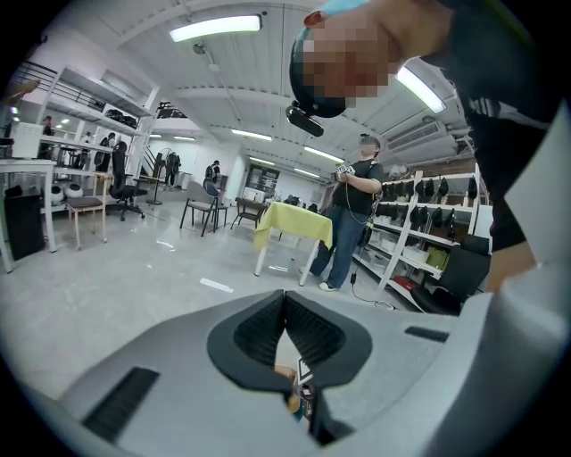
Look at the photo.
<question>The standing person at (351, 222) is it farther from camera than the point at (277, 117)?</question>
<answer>No.</answer>
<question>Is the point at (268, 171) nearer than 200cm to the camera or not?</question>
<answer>No.</answer>
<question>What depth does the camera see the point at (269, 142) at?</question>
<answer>About 439.0cm.</answer>
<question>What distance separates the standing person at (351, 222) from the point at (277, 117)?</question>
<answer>About 335.0cm.</answer>
